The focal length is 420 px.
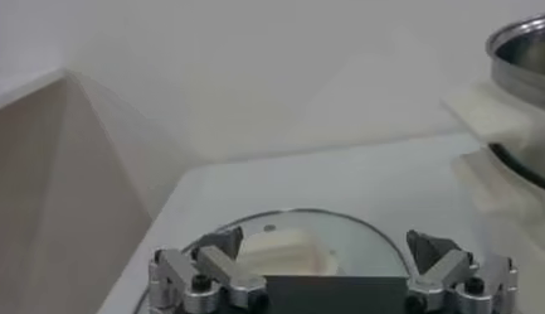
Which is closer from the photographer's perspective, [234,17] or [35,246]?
[234,17]

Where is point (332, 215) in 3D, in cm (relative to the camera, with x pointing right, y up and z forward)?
(7.7, -7.2, 51.6)

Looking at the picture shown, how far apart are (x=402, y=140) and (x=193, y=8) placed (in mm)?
384

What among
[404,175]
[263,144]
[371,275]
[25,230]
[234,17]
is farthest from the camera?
[25,230]

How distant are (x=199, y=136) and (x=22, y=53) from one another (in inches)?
12.25

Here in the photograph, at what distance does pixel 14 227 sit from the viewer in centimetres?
85.6

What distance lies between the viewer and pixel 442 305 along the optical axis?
5.80 inches

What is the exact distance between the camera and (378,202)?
52.5 centimetres

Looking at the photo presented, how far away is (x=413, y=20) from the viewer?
58.6 centimetres

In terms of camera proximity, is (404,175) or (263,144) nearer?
(404,175)

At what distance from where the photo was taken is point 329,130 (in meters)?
0.679

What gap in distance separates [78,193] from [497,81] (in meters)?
0.744

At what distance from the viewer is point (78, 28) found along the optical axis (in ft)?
2.180

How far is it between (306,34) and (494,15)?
27.7cm

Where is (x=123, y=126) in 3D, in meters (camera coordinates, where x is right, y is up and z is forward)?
(-0.250, 0.052, 0.728)

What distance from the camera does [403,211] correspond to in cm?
49.9

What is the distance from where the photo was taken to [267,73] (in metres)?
0.652

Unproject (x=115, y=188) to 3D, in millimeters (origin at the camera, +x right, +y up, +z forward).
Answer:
(-284, -56, 786)

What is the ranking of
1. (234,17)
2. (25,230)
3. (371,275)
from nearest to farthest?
(371,275)
(234,17)
(25,230)

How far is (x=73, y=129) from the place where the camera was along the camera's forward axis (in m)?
0.743

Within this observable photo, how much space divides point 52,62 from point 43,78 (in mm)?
49

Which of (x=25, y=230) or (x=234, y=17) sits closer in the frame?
(x=234, y=17)

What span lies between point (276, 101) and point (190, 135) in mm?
161
